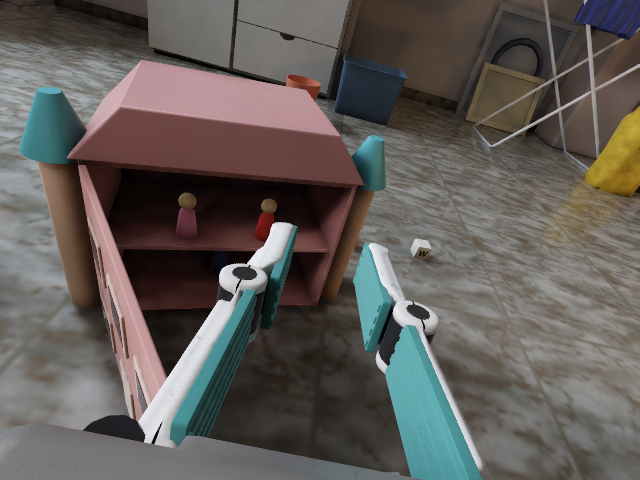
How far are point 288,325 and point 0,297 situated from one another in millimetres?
447

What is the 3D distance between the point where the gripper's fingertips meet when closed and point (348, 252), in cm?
46.8

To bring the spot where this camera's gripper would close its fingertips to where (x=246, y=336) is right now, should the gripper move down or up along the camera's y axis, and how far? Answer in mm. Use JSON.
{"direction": "down", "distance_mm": 17}

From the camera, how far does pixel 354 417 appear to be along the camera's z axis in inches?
20.63

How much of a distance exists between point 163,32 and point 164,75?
63.50 inches

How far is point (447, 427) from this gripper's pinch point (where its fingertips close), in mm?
96

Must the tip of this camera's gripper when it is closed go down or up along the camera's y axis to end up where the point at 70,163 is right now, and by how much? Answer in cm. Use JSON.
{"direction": "up", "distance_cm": 10.4}

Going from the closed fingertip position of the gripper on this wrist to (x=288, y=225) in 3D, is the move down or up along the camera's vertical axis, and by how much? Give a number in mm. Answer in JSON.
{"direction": "up", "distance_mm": 22}

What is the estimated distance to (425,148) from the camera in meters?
1.66

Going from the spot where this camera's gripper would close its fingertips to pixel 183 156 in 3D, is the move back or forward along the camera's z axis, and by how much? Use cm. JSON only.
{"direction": "forward", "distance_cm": 26.0}

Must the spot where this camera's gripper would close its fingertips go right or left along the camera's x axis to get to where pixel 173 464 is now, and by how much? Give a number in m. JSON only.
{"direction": "left", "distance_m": 0.021}

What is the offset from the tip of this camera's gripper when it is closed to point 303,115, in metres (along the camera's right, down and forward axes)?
(-0.026, -0.192, 0.333)

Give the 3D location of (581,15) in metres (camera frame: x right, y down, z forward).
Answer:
(1.138, -0.977, 1.539)

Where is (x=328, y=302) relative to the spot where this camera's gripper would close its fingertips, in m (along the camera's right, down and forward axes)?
(0.014, 0.109, 0.530)

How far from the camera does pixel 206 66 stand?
1.88 meters

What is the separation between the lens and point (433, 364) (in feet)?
0.34

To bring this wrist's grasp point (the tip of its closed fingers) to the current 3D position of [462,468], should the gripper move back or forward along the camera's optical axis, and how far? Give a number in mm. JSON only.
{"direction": "back", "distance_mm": 96}

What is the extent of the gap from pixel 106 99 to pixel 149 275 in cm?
29.5

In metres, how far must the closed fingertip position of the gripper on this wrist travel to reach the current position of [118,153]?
0.35

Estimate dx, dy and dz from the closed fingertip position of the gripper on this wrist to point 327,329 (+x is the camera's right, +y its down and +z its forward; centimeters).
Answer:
(1.1, 14.9, 47.4)
